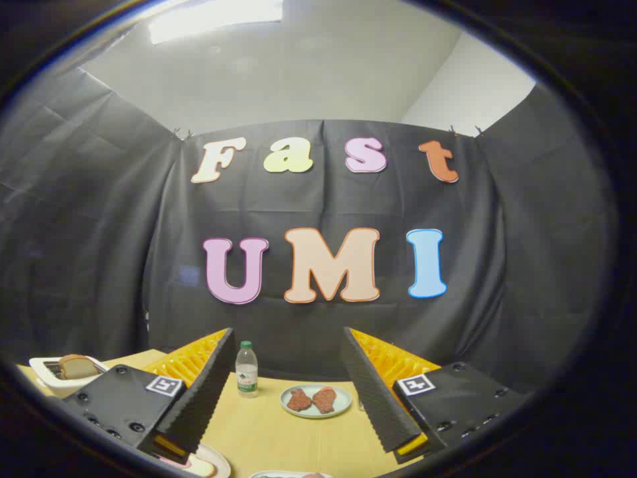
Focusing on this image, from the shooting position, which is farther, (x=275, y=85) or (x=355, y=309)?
(x=275, y=85)

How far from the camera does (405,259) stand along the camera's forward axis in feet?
2.512

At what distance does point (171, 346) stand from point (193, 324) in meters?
0.197

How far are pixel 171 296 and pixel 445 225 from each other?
121.4cm

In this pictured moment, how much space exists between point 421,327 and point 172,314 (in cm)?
102.0

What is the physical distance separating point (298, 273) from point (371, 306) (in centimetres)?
29.4

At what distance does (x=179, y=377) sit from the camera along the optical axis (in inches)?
2.46

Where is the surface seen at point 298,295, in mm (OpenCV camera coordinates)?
(-69, 227, 742)

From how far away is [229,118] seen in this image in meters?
1.629

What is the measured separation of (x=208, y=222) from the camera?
840 millimetres

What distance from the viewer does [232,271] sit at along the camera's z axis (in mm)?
783

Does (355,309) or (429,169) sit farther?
(429,169)

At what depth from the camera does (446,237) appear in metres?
0.779

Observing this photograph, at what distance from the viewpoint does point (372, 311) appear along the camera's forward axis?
0.721 meters

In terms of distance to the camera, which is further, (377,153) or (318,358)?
(377,153)

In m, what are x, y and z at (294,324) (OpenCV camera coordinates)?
(-0.082, 0.355, 0.724)

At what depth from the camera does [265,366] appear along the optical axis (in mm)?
688

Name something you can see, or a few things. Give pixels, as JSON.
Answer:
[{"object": "worktop", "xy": [270, 425]}]
